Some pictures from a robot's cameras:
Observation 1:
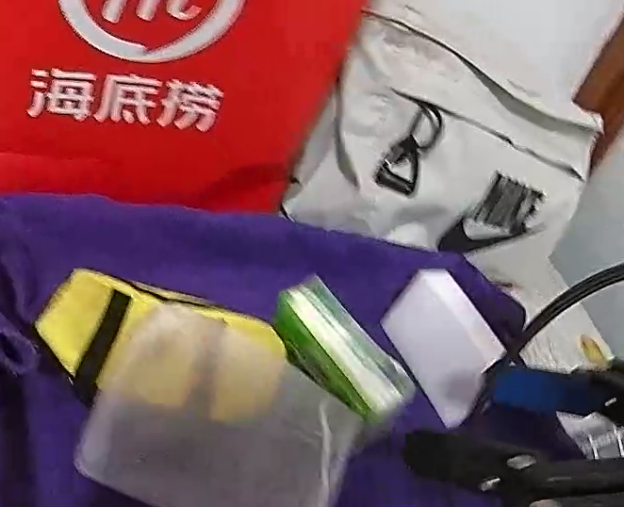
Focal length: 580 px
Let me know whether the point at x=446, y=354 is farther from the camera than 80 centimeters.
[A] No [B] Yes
[A]
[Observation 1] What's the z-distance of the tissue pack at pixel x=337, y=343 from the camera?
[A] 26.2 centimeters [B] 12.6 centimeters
[A]
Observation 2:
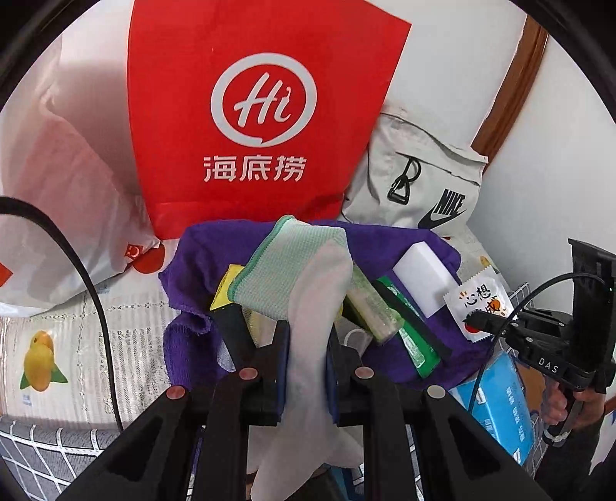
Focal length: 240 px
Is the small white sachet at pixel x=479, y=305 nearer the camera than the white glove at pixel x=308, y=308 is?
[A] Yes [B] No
[B]
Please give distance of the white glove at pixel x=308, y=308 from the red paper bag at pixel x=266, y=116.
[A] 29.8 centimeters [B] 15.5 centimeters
[B]
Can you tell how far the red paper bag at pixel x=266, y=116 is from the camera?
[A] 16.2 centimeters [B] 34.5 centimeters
[A]
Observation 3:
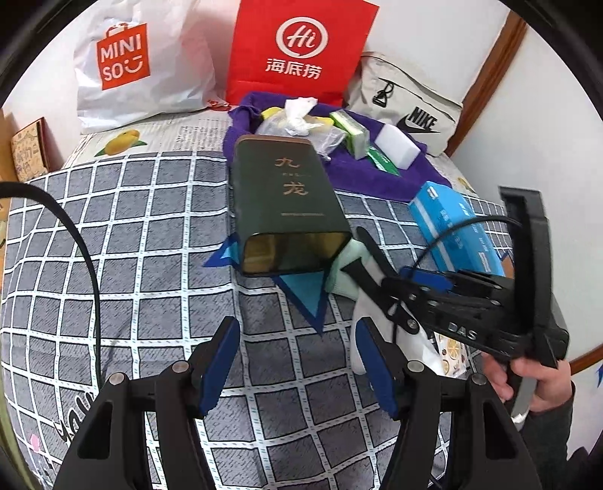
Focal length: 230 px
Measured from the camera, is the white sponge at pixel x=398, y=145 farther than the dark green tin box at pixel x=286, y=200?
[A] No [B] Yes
[B]
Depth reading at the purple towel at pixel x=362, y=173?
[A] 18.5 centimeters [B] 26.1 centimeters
[B]
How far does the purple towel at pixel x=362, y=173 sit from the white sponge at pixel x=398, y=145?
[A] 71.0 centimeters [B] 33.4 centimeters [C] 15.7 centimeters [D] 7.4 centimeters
[C]
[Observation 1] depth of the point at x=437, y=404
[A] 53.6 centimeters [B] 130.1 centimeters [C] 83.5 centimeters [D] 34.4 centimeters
[D]
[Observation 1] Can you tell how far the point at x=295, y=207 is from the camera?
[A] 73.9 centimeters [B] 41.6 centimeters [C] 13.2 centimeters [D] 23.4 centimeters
[B]
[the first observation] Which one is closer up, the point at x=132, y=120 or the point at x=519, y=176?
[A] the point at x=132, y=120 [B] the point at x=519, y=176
[A]
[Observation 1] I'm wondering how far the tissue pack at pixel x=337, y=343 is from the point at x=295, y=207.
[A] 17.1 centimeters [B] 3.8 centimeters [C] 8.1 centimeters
[A]
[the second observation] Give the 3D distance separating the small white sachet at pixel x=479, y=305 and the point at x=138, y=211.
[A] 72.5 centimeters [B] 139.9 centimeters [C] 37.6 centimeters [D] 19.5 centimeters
[C]
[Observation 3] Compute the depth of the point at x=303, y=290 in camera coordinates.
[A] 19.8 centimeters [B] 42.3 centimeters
[A]
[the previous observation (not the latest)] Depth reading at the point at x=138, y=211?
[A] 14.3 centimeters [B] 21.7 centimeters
[B]
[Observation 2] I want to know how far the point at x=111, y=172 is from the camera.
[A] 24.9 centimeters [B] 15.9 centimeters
[B]
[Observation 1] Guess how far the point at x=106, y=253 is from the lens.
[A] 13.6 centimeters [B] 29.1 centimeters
[B]
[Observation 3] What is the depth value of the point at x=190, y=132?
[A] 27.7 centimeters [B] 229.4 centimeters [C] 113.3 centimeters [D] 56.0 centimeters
[A]
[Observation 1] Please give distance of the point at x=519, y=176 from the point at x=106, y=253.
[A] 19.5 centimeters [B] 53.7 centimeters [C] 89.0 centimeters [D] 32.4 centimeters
[D]
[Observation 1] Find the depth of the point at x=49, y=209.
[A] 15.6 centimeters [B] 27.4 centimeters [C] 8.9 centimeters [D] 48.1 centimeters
[B]
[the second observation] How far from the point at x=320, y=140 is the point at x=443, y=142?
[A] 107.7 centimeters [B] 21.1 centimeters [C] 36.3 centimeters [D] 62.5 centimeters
[B]
